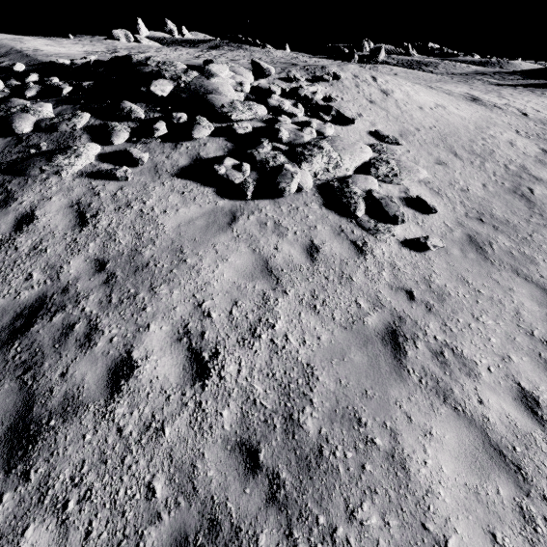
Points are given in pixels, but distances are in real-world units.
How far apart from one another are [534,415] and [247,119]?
9650 mm

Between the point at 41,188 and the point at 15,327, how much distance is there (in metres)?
3.64

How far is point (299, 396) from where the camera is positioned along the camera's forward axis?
4305mm

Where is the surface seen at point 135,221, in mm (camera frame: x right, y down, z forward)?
(-2937, -1110, 6441)

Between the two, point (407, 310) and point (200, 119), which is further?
point (200, 119)

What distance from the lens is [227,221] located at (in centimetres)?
677

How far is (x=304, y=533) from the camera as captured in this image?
3195 millimetres

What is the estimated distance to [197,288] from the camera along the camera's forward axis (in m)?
5.35

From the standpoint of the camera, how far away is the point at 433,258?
699 centimetres

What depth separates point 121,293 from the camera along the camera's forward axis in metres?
5.15

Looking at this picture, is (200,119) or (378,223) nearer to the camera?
(378,223)

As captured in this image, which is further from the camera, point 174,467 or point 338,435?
point 338,435

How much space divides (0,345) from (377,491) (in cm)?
534

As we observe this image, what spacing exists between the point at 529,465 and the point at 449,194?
7252 mm

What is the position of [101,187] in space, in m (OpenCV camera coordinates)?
(-3.97, -1.99, 6.96)

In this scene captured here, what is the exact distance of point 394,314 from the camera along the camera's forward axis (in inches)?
222

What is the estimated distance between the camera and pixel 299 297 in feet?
18.4

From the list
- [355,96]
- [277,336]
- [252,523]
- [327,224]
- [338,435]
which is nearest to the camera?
[252,523]

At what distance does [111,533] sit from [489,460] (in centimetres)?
437

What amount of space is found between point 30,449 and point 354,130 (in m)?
11.6

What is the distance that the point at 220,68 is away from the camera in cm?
1071

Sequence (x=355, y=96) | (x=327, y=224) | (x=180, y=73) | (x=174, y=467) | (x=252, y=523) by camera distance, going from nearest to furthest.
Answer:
(x=252, y=523) < (x=174, y=467) < (x=327, y=224) < (x=180, y=73) < (x=355, y=96)

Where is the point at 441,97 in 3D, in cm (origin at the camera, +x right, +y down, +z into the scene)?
(986, -1035, 1830)
